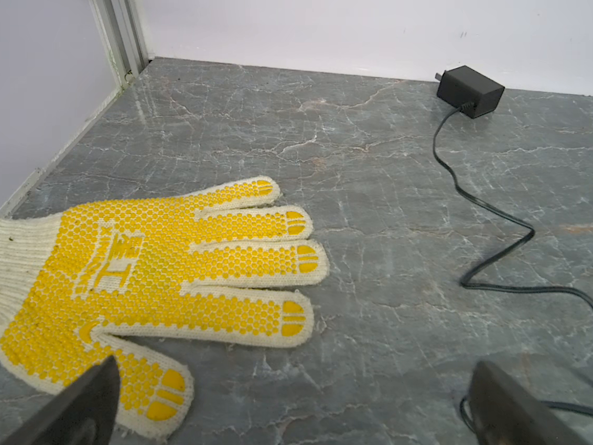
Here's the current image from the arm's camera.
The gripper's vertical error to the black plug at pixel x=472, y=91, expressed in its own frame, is 9 millimeters up.
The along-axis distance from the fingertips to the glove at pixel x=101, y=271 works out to 114 millimeters.
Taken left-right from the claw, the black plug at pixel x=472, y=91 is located 184 millimeters right.
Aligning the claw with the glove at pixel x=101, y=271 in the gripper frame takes 111 millimeters left and 56 millimeters down.
